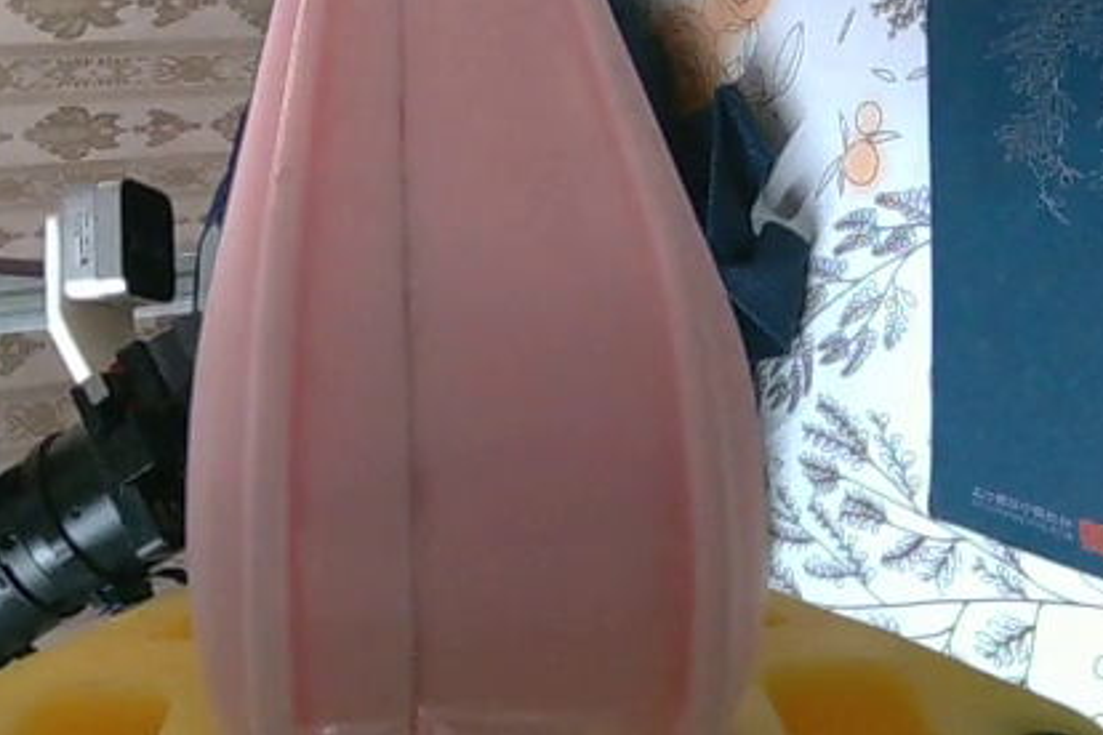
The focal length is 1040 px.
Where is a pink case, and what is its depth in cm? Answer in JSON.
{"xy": [454, 201], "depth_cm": 6.5}
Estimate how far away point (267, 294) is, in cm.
6.0
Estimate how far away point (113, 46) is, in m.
0.70
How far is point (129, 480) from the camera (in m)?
0.31
